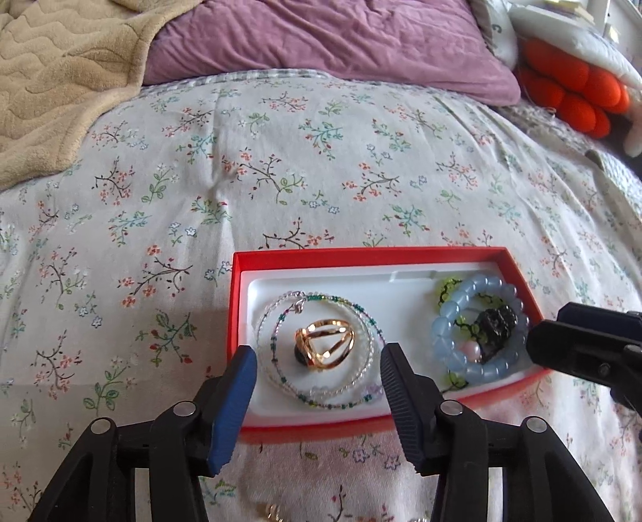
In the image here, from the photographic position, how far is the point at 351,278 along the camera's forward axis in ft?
0.561

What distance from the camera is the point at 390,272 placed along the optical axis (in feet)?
0.569

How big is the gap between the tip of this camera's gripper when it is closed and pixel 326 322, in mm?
17

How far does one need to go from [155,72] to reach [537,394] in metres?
0.693

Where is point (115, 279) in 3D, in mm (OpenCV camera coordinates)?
(-160, 8, 189)

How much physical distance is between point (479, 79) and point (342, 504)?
0.728m

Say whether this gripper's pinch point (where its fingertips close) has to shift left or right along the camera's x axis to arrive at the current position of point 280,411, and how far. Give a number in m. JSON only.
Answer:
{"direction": "left", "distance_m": 0.018}

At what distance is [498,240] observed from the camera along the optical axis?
0.829 ft

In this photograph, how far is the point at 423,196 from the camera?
27.7cm

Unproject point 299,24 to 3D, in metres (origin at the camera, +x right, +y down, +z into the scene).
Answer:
(-0.041, -0.449, 0.400)

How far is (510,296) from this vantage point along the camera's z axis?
159 millimetres

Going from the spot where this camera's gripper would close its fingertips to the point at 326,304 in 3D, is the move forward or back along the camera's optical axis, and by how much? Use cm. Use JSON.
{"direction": "forward", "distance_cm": 3.1}

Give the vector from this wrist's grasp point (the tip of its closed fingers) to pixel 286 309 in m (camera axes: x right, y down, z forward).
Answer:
(-0.019, -0.013, 0.026)

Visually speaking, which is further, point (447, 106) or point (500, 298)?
point (447, 106)

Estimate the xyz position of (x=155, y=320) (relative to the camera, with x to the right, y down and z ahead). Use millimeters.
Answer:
(-113, 34, 175)

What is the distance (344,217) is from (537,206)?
257 millimetres

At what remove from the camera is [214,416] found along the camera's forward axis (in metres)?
0.071

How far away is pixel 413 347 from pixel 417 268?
0.051m

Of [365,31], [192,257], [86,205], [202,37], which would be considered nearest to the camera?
[192,257]

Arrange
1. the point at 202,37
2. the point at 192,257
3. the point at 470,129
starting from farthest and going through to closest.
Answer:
the point at 202,37, the point at 470,129, the point at 192,257

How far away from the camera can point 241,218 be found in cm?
24.0

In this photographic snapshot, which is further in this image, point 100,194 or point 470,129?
point 470,129

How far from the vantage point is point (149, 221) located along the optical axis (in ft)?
0.754

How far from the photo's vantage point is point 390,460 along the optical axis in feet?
0.456

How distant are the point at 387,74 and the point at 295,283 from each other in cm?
49.6

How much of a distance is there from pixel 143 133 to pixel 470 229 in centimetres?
37.3

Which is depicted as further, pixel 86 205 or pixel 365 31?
pixel 365 31
